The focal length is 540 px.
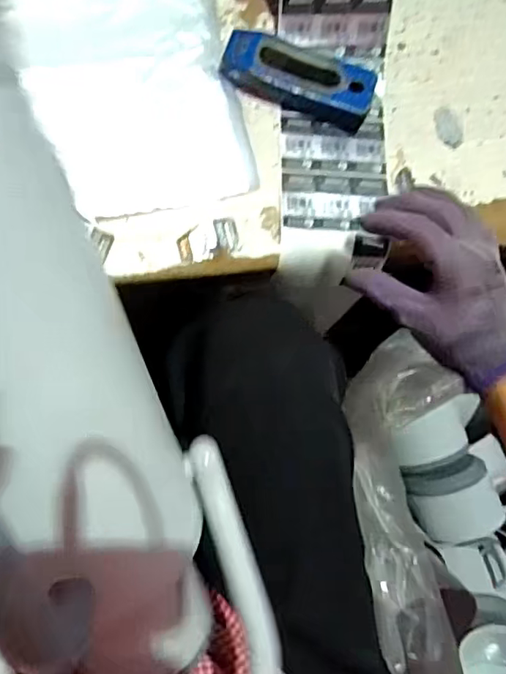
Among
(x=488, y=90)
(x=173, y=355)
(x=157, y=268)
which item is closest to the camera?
(x=157, y=268)

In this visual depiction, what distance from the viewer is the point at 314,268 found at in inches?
19.79

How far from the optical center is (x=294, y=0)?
524 mm

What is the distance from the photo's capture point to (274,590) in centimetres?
44.5

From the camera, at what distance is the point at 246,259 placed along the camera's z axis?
0.48 meters

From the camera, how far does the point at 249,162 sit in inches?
19.63

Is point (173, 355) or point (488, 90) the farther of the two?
point (488, 90)

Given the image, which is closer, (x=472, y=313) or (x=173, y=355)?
(x=472, y=313)

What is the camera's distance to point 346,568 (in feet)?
1.54

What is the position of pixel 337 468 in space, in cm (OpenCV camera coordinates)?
(7.1, 11.9, 48.0)

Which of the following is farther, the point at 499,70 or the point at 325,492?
the point at 499,70

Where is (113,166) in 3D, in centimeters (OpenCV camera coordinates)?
(-12.2, -14.3, 46.1)

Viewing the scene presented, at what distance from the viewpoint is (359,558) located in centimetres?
48.5

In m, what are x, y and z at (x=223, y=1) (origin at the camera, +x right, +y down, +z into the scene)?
(-0.033, -0.310, 0.531)

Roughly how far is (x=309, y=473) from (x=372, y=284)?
0.17 metres

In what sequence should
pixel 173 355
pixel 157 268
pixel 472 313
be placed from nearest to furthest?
pixel 472 313
pixel 157 268
pixel 173 355

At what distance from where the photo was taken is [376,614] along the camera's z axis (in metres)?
0.51

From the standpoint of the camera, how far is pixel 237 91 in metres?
0.51

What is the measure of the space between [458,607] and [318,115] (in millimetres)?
522

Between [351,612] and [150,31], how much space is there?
1.778ft

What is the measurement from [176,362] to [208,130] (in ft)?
0.69

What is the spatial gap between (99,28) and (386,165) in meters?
0.29

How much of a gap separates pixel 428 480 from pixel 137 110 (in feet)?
1.77
